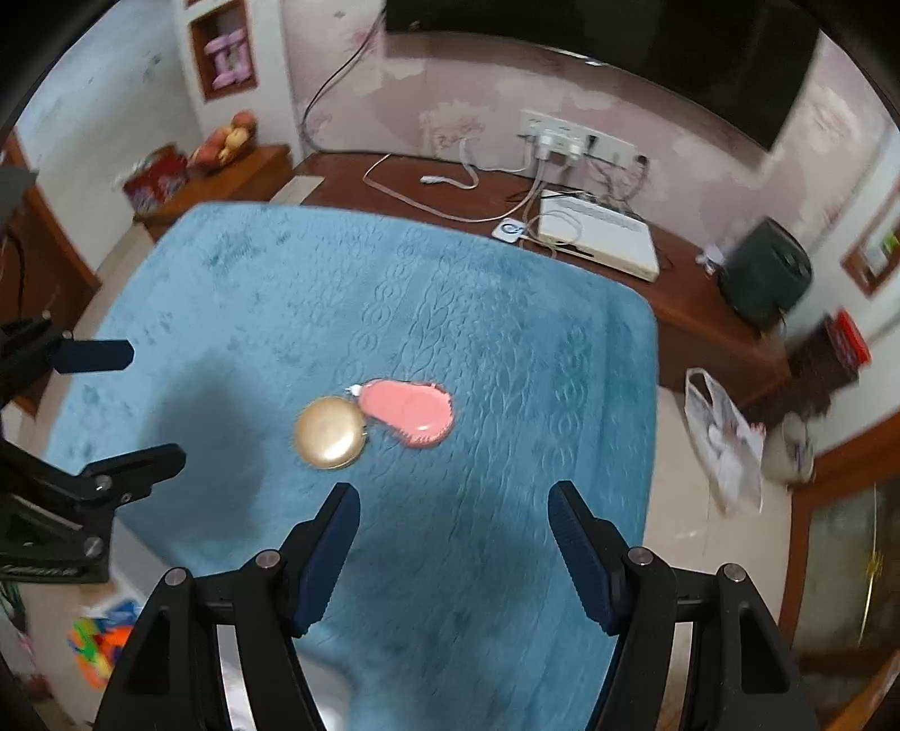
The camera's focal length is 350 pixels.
width of the pink correction tape - 43 mm
the gold compact depth (from camera) - 226 mm
camera range to the pink correction tape - 235 mm
